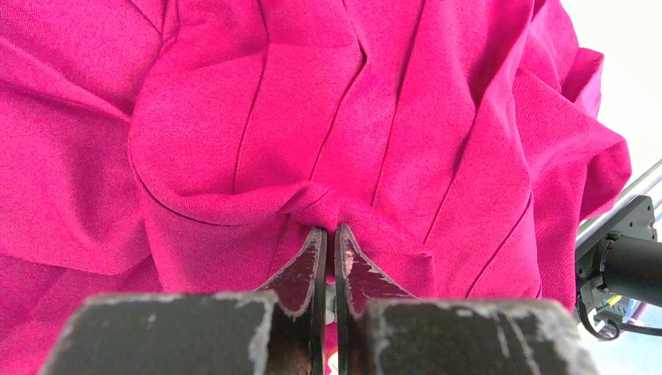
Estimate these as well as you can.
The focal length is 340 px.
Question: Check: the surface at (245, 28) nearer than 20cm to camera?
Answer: yes

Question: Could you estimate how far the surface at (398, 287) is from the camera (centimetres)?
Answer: 8

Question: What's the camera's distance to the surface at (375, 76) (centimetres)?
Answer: 17

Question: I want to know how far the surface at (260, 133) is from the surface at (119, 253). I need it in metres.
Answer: 0.08

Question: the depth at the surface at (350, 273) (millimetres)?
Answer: 89

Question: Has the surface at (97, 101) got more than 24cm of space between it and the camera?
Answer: no

